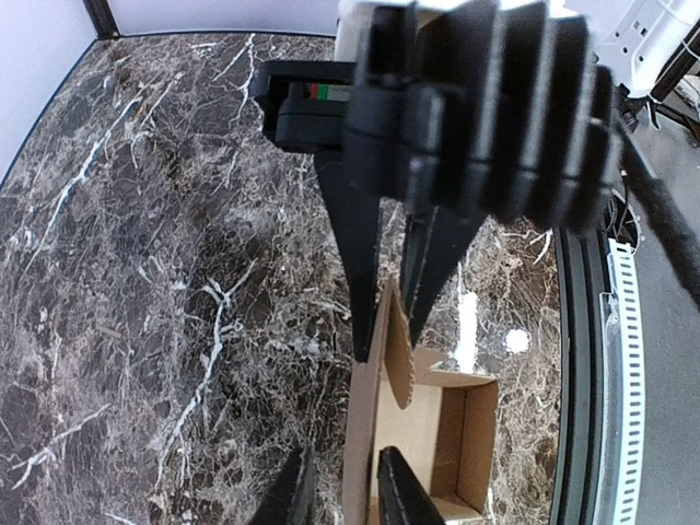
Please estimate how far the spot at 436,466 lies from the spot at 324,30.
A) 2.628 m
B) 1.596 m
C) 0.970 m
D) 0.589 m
D) 0.589 m

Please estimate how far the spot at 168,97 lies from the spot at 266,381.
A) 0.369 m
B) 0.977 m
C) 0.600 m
A) 0.369 m

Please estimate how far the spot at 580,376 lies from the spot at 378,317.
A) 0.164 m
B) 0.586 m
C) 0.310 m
C) 0.310 m

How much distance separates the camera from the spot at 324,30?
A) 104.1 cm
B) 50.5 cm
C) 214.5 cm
B) 50.5 cm

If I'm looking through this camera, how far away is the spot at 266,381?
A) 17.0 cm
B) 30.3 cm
B) 30.3 cm

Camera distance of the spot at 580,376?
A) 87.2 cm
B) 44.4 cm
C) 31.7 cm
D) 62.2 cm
C) 31.7 cm

